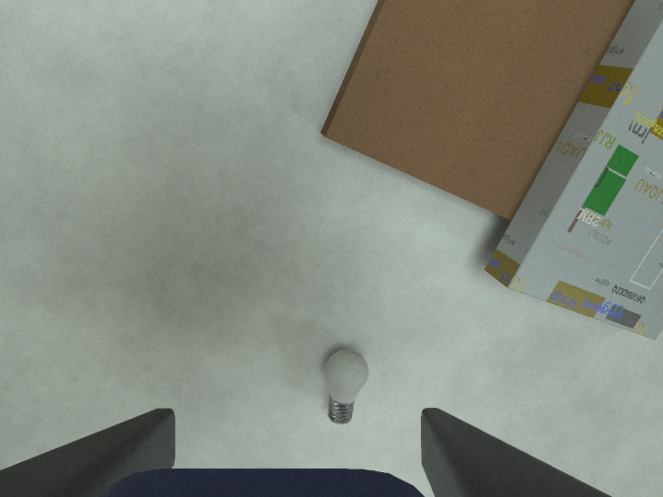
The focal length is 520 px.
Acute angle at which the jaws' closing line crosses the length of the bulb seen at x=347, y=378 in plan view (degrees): 81
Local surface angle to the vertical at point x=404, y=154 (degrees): 90
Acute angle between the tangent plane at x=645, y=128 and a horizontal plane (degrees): 10
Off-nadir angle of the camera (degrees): 21
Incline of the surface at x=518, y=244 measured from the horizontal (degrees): 80
